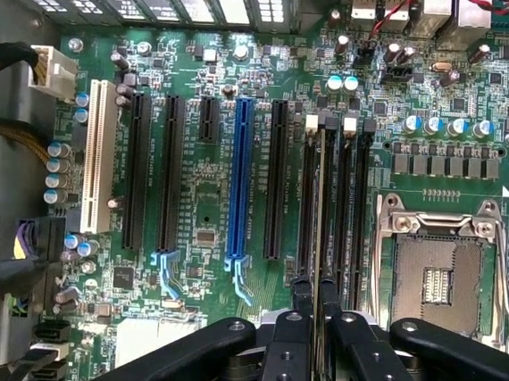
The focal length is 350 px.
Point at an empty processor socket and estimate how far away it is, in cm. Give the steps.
Pixel: (438, 272)
Edges: (397, 282), (479, 287)
Size in the image = sqrt((479 - 397)^2 + (287 - 282)^2) = 82 px
Physical size ≈ 4.7 cm
Distance from the camera = focal length * physical size / size in the image = 350 * 4.7 / 82 = 20.1 cm
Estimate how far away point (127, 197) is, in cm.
19.9
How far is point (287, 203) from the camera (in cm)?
20.5
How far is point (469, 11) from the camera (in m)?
0.176
